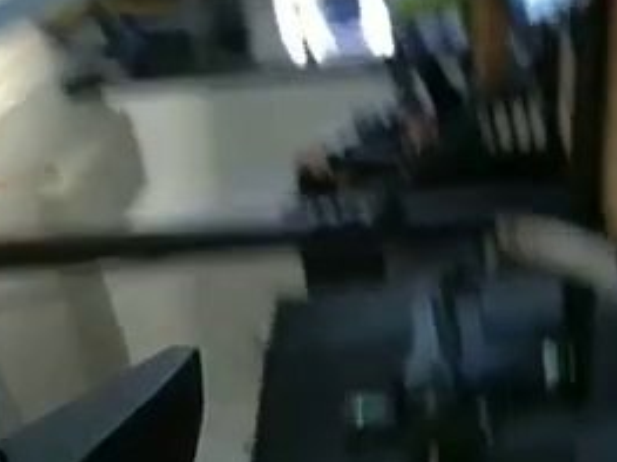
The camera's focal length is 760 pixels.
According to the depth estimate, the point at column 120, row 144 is 3.5 metres from the camera.
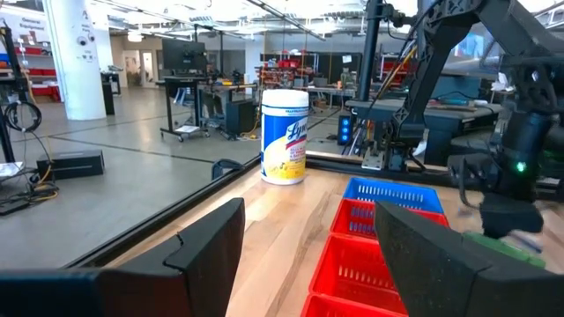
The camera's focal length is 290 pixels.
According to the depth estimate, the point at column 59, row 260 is 1.5 metres from the camera.
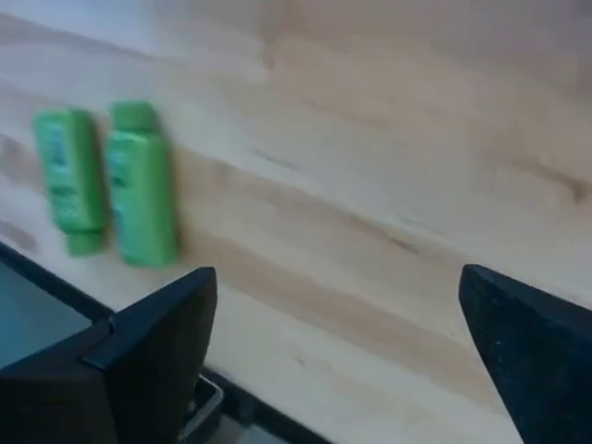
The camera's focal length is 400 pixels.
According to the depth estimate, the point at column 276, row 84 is 0.2 metres from the camera.
